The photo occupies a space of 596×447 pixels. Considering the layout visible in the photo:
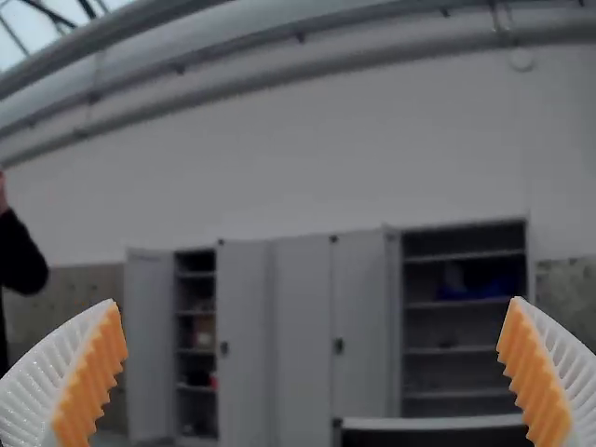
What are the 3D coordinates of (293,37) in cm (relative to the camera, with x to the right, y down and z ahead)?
(-11.4, -201.2, 497.6)

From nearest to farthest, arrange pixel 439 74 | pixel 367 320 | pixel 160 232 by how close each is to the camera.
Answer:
pixel 367 320, pixel 439 74, pixel 160 232

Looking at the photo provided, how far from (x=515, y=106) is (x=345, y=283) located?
6.771 feet

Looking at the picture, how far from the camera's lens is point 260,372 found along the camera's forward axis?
12.740ft

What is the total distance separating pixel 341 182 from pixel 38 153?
419.6 cm

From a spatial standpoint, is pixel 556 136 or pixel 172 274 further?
pixel 172 274

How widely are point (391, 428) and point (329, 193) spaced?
2.863m

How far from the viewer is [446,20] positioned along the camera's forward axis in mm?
4330

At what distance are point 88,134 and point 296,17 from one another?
2836mm

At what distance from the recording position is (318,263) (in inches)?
154.61

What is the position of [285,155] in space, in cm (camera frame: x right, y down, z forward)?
(-17.3, -68.8, 458.0)

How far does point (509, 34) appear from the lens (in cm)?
404.0

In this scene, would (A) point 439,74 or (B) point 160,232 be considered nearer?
(A) point 439,74

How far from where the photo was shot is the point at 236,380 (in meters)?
3.739

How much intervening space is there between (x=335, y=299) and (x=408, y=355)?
78.8cm

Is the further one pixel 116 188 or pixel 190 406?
pixel 116 188

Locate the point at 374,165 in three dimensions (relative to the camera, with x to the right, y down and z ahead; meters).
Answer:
(0.583, -0.565, 4.251)

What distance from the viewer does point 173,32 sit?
5.523 metres

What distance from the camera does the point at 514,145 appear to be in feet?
12.606

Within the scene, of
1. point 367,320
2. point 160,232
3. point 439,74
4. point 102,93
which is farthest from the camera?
point 102,93

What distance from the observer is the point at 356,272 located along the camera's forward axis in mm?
3779

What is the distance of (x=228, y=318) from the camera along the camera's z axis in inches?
148.83

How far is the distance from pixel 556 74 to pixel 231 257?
318.2 cm
